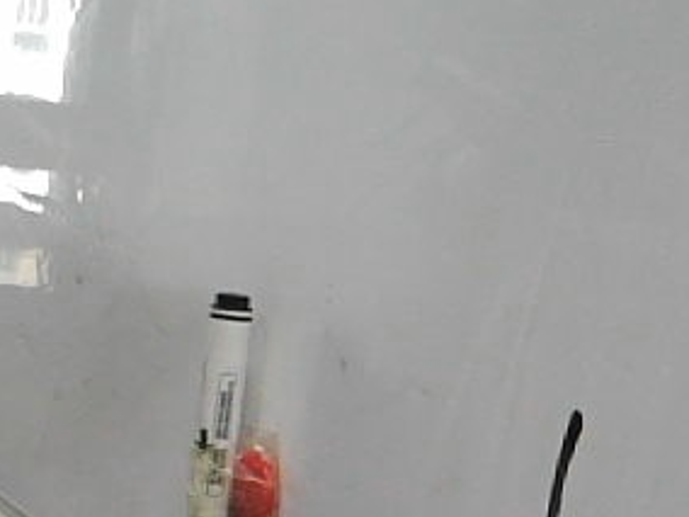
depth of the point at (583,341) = 328 millimeters
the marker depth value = 415 millimeters
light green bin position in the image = not in this picture
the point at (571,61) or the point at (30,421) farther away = the point at (30,421)
